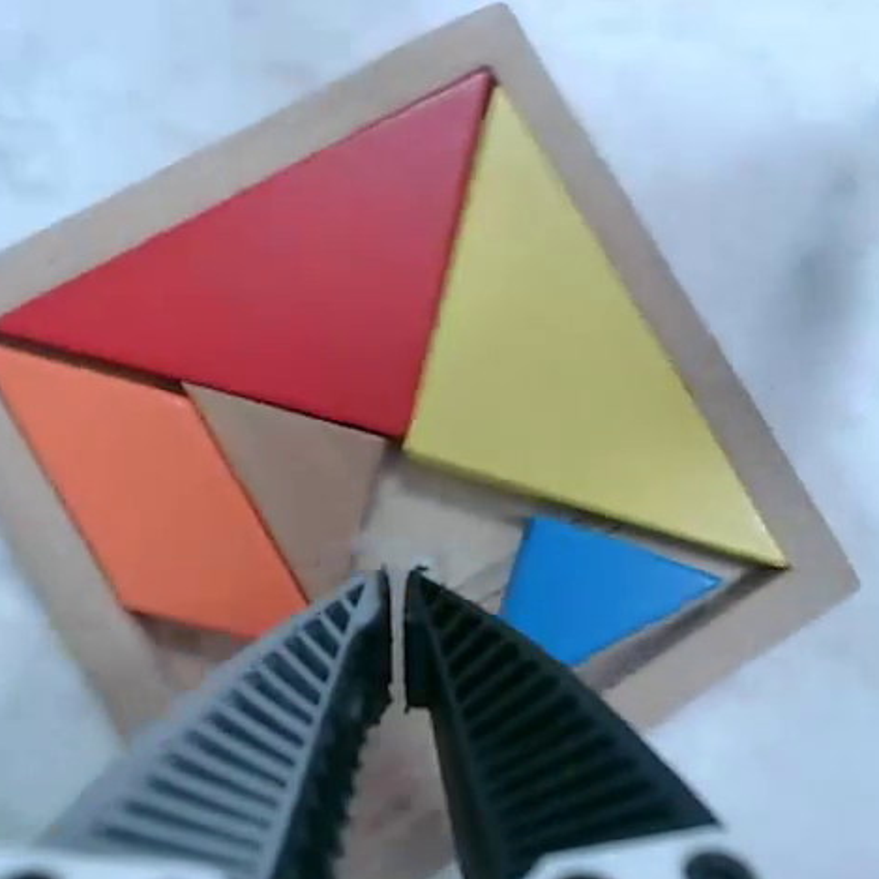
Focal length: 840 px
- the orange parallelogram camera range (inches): 5.4
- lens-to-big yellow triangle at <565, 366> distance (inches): 5.7
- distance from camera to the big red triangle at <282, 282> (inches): 5.6
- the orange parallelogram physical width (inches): 1.0
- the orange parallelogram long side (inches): 2.0
